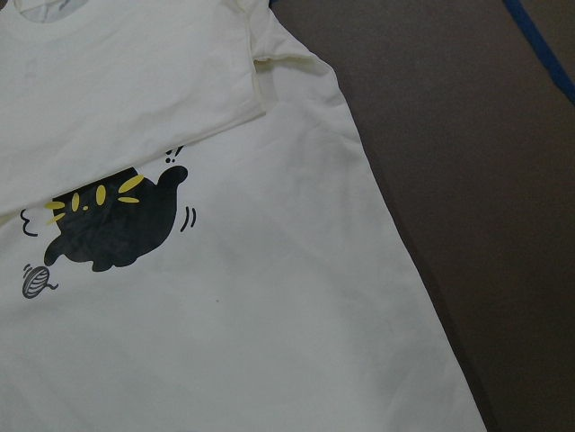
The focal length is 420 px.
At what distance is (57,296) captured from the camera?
0.374 meters

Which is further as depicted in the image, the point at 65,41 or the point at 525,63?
the point at 65,41

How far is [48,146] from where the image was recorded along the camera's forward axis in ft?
1.391

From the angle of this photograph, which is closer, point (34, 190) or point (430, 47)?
point (430, 47)

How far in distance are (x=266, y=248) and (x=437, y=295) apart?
12.8cm

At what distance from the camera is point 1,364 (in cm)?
37.4

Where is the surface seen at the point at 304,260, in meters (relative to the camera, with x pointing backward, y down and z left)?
(-0.309, 0.034, -0.012)

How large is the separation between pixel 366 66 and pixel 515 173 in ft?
0.464

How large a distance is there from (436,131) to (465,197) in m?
0.054

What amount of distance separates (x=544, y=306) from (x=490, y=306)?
3.0cm

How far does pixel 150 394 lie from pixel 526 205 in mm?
304

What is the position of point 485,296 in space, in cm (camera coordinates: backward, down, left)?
(-26.5, 5.2, -12.6)

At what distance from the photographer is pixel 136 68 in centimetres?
41.7

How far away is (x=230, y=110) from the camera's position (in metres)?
0.362

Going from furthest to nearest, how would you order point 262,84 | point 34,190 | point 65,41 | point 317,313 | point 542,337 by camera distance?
1. point 65,41
2. point 34,190
3. point 262,84
4. point 317,313
5. point 542,337

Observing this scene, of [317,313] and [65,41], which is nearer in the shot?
[317,313]

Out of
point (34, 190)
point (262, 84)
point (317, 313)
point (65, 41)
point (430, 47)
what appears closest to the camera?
point (317, 313)

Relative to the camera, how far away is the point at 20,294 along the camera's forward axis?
38.9 cm

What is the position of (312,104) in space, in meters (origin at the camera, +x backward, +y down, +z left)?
(-0.341, -0.090, -0.019)

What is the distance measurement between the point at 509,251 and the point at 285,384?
17.5cm

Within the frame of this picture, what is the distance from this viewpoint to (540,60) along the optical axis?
0.293 meters

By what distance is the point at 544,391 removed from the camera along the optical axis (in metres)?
0.242

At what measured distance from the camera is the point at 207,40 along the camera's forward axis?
1.295 ft
